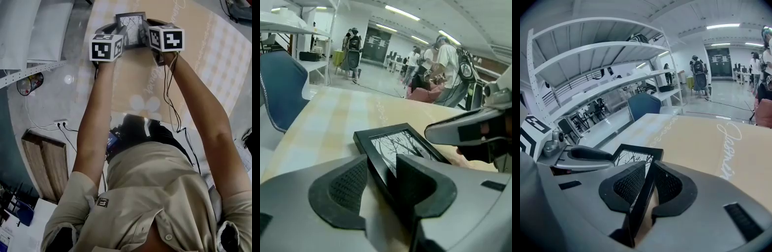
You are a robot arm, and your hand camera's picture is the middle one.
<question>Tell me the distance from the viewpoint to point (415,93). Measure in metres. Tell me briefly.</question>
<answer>From the lens, point (415,93) is about 1.47 m away.</answer>
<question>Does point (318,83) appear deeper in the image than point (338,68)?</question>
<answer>no</answer>
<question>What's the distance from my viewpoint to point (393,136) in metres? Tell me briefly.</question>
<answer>The distance from the camera to point (393,136) is 0.16 m.</answer>
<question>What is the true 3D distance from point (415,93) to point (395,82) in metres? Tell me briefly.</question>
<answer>The estimated distance from point (395,82) to point (415,93) is 2.56 m.</answer>
